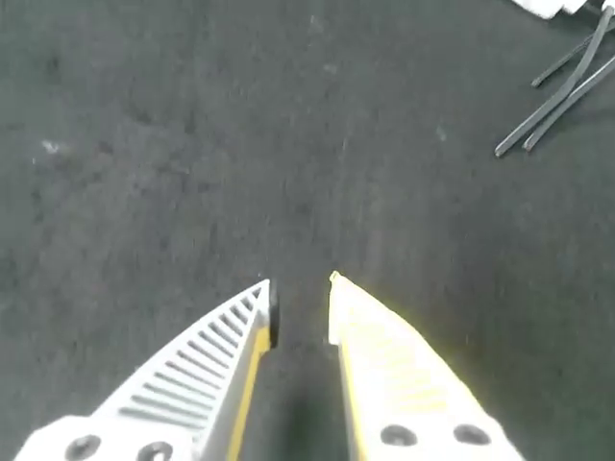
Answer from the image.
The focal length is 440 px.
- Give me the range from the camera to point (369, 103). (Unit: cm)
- Roughly 20.9 centimeters.
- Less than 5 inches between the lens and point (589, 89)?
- no
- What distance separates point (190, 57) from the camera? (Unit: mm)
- The depth is 208 millimeters.
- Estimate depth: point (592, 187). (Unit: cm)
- It's roughly 20.6 centimeters from the lens.
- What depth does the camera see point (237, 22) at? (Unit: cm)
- Estimated at 21.9 centimeters.
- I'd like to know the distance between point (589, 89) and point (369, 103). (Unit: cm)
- About 12.3 centimeters apart.
